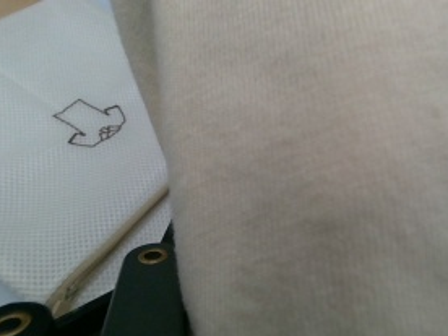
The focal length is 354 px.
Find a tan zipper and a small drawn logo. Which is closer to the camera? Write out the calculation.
Tan zipper: at (109, 244), depth ≈ 26.6 cm
Small drawn logo: at (91, 124), depth ≈ 33.7 cm
Depths: 26.6 < 33.7
Closer: tan zipper
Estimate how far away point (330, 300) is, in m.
0.058
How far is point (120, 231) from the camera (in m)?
0.272
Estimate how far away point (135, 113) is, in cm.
35.2
